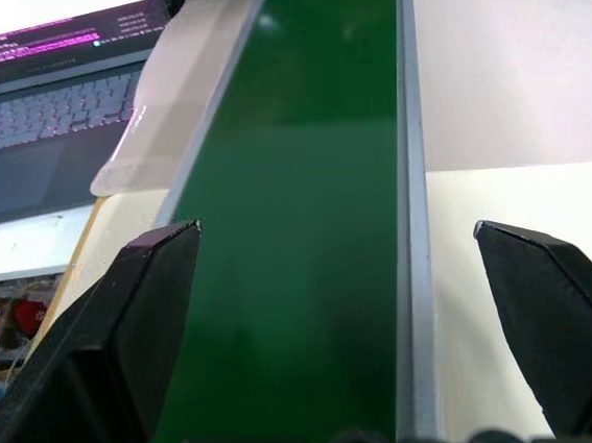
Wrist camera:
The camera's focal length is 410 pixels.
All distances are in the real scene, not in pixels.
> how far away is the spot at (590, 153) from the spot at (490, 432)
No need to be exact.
Around 20cm, point to point.
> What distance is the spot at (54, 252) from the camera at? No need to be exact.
Depth: 35cm.
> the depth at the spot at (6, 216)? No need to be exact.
The spot at (6, 216) sits about 38cm away.
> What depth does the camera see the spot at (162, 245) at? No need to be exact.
I'd estimate 8cm.
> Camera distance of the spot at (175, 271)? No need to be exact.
The depth is 9cm.
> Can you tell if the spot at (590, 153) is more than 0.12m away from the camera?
yes
